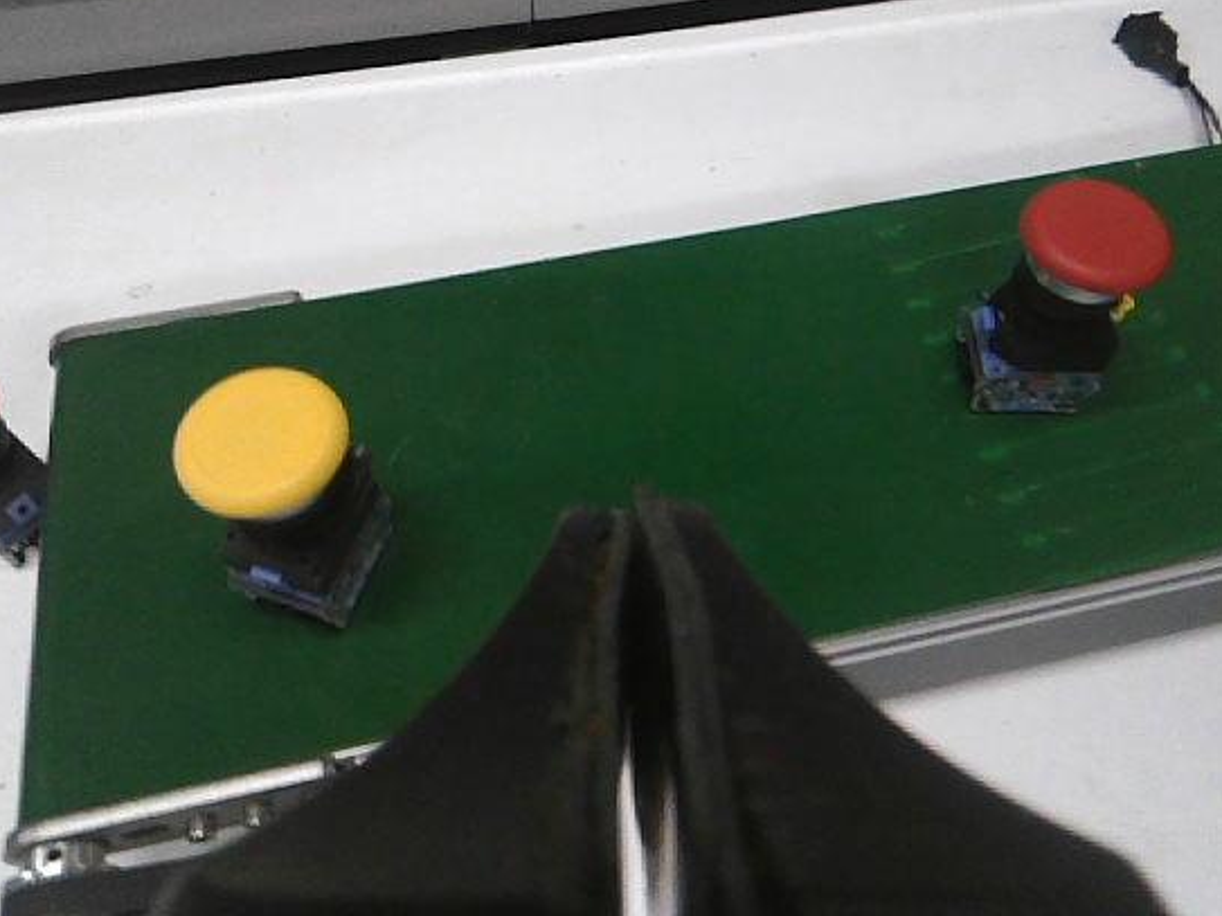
Suppose the lens faces south horizontally: is the yellow button located at (259, 442) more to the west or east of the image centre?
East
Suppose the red button located at (1090, 230) gets carried past the yellow button located at (259, 442) to its far side. Would it go right or left across the image?
Left
